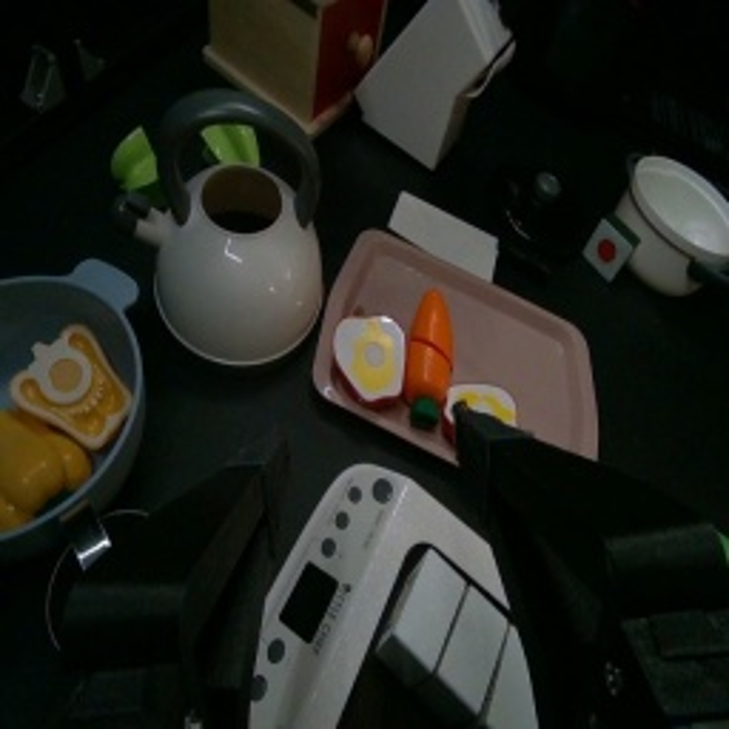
the wooden box at (297, 35) z-depth = 458mm
